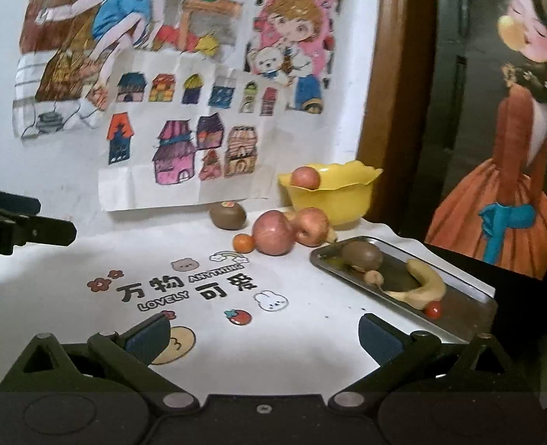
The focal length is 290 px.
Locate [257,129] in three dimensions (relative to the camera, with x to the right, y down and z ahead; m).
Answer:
(-0.031, -0.188, 0.569)

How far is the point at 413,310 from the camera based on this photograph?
34.0cm

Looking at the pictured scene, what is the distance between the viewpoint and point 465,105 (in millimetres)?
711

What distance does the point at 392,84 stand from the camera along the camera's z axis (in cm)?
61.9

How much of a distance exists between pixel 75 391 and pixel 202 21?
0.527 meters

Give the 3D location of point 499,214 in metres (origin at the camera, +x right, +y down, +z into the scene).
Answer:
(0.764, -0.046, 0.768)

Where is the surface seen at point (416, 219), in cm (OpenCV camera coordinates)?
(46.5, -1.7, 87.2)

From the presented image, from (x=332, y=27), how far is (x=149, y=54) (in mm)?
459

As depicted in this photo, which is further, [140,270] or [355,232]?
[355,232]

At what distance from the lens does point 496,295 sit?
0.842 m

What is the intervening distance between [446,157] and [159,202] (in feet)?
2.675

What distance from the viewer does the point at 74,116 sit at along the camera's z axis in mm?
331

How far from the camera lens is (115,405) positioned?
4.5cm

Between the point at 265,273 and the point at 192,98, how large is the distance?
310 millimetres

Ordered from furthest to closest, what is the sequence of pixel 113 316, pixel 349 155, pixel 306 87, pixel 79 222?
pixel 349 155, pixel 306 87, pixel 79 222, pixel 113 316

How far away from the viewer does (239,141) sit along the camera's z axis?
0.548 meters

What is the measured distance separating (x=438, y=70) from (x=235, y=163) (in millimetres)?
702

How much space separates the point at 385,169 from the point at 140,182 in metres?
0.577

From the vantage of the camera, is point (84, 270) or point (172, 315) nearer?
point (172, 315)

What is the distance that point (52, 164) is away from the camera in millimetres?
331

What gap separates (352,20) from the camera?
624 mm

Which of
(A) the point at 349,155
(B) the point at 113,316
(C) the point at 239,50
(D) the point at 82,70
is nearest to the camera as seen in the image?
(B) the point at 113,316

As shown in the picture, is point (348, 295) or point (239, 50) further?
point (239, 50)
